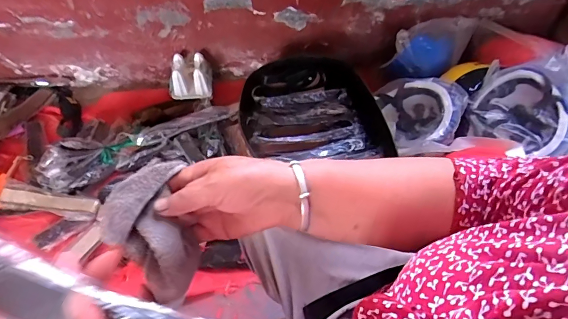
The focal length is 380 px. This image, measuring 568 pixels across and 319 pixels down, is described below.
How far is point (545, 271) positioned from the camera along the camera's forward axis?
215 mm

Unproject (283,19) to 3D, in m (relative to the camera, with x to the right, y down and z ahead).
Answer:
(-0.001, -0.455, 1.240)

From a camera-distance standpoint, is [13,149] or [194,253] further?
[13,149]

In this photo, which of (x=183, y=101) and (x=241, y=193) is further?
(x=183, y=101)

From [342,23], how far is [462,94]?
479mm

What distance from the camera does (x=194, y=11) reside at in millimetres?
1190

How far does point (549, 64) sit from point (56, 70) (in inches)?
57.08

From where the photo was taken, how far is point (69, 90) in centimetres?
134.6

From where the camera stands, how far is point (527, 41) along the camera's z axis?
45.85 inches

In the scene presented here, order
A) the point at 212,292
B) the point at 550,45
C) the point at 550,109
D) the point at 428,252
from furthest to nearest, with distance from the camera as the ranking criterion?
the point at 550,45
the point at 550,109
the point at 212,292
the point at 428,252

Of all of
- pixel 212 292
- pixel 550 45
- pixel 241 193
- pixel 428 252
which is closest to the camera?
pixel 428 252

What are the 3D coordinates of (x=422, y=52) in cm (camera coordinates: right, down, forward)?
(42.4, -32.8, 116.9)

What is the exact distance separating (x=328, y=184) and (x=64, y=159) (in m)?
0.839

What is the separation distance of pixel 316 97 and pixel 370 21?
374 millimetres

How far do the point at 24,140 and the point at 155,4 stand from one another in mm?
584

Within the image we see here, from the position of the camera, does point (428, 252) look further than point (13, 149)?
No

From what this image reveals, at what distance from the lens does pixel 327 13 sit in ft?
4.084

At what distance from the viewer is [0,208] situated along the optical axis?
1011 mm

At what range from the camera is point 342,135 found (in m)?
1.013

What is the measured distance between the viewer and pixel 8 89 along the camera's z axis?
1.246 m

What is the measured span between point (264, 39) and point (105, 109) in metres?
0.580

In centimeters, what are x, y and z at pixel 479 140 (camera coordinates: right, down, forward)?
(52.0, -5.1, 101.4)

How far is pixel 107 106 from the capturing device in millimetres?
1279
